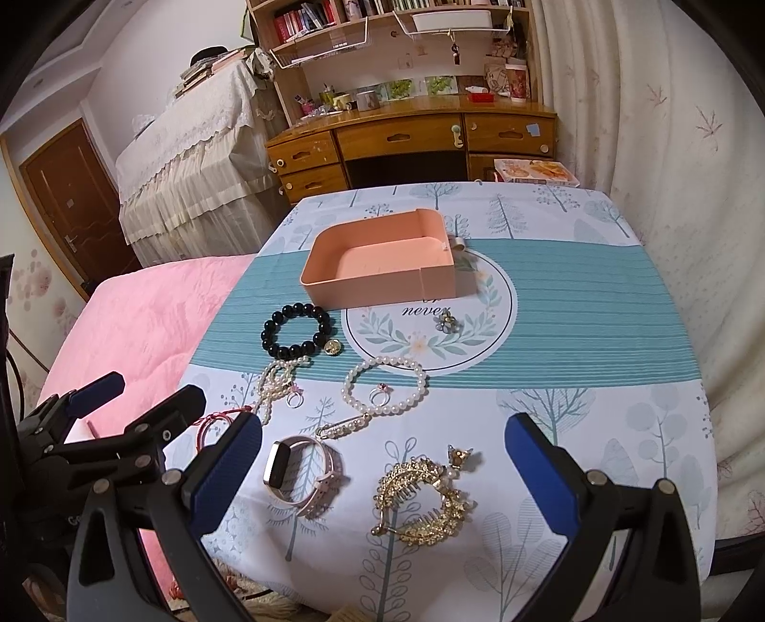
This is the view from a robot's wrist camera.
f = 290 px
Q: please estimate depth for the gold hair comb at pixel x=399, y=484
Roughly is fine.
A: 21 centimetres
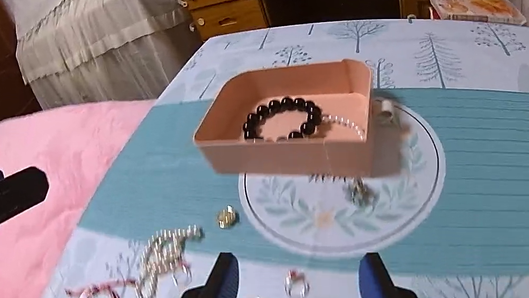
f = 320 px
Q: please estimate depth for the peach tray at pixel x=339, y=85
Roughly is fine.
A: 37 centimetres
